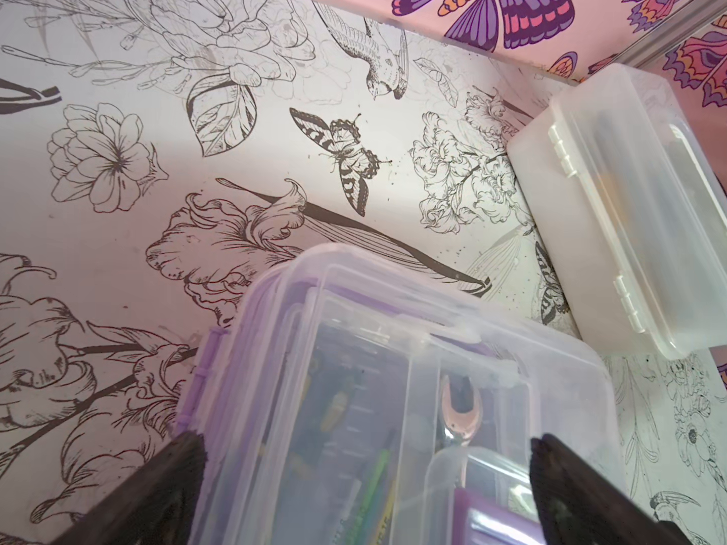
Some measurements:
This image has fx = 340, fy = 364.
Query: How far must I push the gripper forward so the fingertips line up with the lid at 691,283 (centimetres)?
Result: 19.0 cm
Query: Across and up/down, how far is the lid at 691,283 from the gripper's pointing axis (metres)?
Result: right by 0.278 m; down by 0.062 m
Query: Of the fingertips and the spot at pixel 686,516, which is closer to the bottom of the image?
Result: the spot at pixel 686,516
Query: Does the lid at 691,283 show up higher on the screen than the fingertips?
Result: yes
